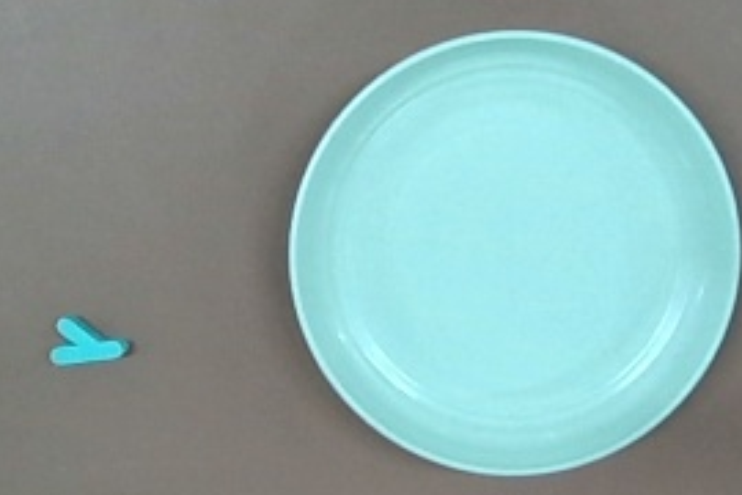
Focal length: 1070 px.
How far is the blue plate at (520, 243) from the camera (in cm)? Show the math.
True size ≈ 19.9 cm
Edges: (313, 353), (716, 152)
Size in pixels = √((716 − 313)² + (353 − 152)²) = 450 px
Depth = focal length × true size ÷ size in pixels = 1070 × 19.9 ÷ 450 = 47.3 cm
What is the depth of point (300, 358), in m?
0.51
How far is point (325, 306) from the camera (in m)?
0.48
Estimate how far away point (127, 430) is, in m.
0.52
